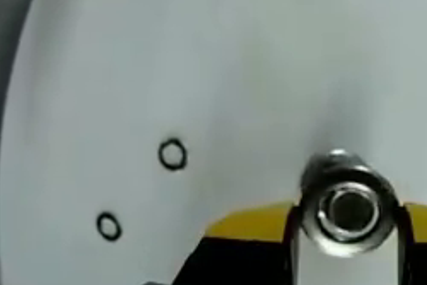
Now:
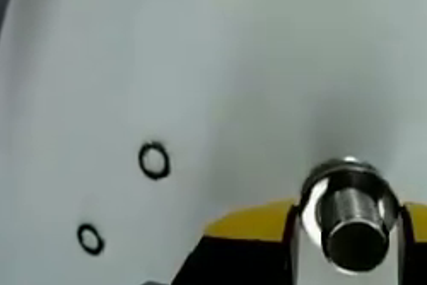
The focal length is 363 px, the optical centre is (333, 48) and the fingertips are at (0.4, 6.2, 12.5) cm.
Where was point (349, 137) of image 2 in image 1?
[342, 137]
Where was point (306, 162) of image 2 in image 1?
[305, 160]
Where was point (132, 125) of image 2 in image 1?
[148, 123]
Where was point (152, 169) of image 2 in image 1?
[171, 162]
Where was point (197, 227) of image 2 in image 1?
[202, 224]
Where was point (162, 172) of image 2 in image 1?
[179, 164]
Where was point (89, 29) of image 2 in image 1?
[111, 38]
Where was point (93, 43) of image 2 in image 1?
[114, 50]
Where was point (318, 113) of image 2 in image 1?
[317, 115]
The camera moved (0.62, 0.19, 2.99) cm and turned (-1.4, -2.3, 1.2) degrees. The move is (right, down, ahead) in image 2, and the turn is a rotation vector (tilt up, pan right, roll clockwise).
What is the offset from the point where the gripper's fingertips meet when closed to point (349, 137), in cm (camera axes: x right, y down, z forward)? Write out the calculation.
In image 1: (342, 137)
Lens distortion: small
Corrected for the turn = (342, 137) rotated by (1.4, 2.3, -1.2) degrees = (358, 127)
Parallax in y = 127 − 137 = -10 px
Pixels from centre = 127 − 48 = 79 px
Depth = (focal length × move down − pixels from centre × move ahead) ÷ parallax = (363 × 0.19 − 79 × 2.99) ÷ (-10) = (68.97 − 236.21) ÷ (-10) = -167.24 ÷ (-10) = 16.7 cm
Right of the camera = (x − centre x) × depth ÷ focal length = (349 − 333) × 16.7 ÷ 363 = 0.7 cm
Down from the camera = (y − centre y) × depth ÷ focal length = (137 − 48) × 16.7 ÷ 363 = 4.1 cm
From the fingertips = (right, down, depth) − fingertips = (0.7, 4.1, 16.7) − (0.4, 6.2, 12.5) = (0.3, -2.1, 4.2) cm
Between the fingers? no
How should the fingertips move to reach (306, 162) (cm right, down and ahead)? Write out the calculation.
In image 1: (305, 160)
Lens distortion: small
Corrected for the turn = (305, 160) rotated by (1.4, 2.3, -1.2) degrees = (322, 151)
Parallax in x = 322 − 306 = 16 px
Pixels from centre = 322 − 333 = -11 px
Depth = (focal length × move right − pixels from centre × move ahead) ÷ parallax = (363 × 0.62 − (-11) × 2.99) ÷ 16 = (225.06 − (-32.89)) ÷ 16 = 257.95 ÷ 16 = 16.1 cm
Right of the camera ≈ -1.3 cm
Down from the camera ≈ 5.3 cm
From the fingertips = (right, down, depth) − fingertips = (-1.3, 5.3, 16.1) − (0.4, 6.2, 12.5) = (-1.7, -0.9, 3.6) cm
Between the fingers? no
